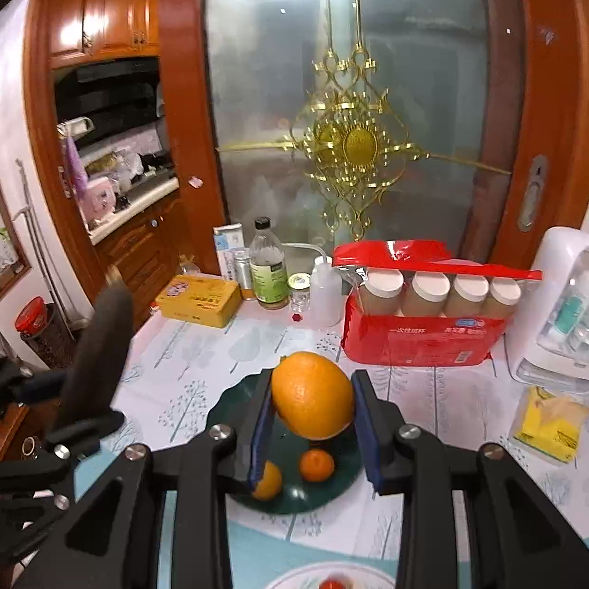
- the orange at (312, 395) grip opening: 3.2 cm
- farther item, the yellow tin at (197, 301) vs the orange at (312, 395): The yellow tin
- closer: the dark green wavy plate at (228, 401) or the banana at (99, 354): The banana
